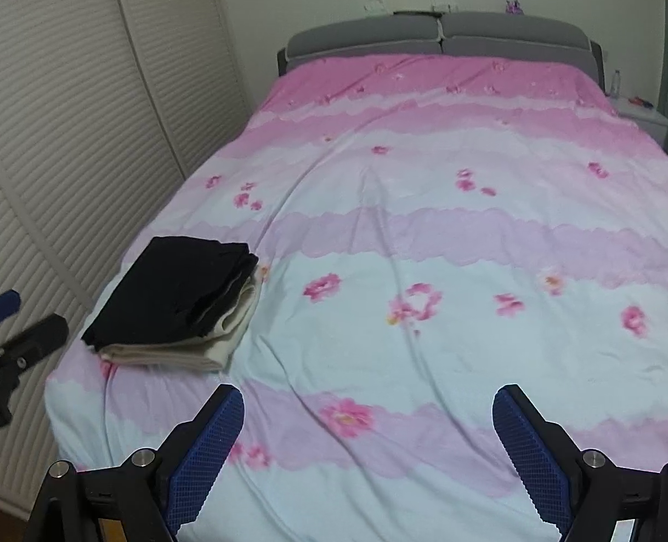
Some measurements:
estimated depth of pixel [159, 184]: 150.5 centimetres
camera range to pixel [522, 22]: 126.4 centimetres
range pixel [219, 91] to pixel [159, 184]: 82.7 centimetres
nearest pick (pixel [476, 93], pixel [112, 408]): pixel [112, 408]
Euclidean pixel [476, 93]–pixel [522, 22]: 87.5 centimetres
